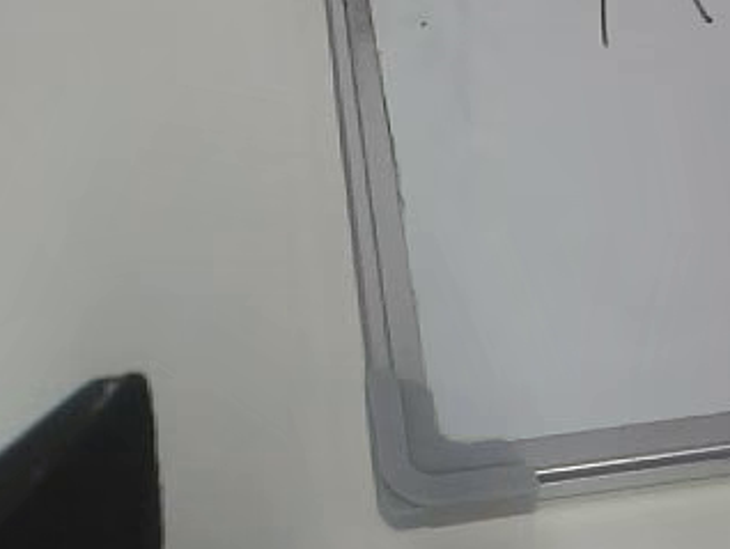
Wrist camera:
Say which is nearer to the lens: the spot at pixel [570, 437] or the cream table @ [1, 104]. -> The spot at pixel [570, 437].
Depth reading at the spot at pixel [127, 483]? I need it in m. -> Approximately 0.114 m.
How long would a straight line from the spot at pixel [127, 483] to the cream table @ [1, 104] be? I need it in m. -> Approximately 0.369 m.
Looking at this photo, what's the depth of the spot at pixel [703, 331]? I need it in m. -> Approximately 0.378 m.
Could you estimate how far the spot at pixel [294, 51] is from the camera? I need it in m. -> Approximately 0.460 m.
